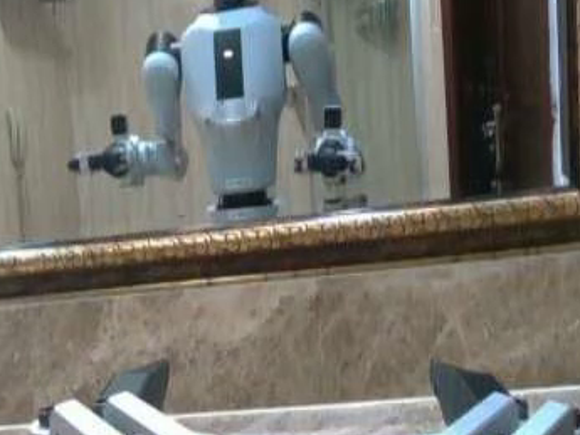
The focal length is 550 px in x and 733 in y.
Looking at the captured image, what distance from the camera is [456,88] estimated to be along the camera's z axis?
5.162 feet

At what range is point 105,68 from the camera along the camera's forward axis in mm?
2407

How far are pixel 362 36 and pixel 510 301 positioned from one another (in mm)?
1713

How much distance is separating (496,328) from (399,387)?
0.127 metres

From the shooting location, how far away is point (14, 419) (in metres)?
0.716

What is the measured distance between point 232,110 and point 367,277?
0.836m

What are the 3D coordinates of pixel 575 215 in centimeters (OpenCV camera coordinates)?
(32.0, -0.2, 62.4)

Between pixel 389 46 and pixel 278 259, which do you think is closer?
pixel 278 259

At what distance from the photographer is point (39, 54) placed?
96.15 inches

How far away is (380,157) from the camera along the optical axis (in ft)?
7.294

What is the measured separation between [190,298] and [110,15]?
1.985 meters

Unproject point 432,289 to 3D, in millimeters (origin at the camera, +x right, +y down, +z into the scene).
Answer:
(170, 65, 662)

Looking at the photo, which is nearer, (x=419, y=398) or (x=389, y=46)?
(x=419, y=398)

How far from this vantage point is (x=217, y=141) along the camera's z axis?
1.443 metres

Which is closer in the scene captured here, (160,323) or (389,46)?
(160,323)

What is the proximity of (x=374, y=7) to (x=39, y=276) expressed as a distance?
1814 mm

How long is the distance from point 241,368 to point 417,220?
25.6cm

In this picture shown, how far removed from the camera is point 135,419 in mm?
143

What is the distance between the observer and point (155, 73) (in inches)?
57.96

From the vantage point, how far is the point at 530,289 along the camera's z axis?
2.140 ft

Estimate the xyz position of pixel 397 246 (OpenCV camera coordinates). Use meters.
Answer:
(0.126, 0.025, 0.653)
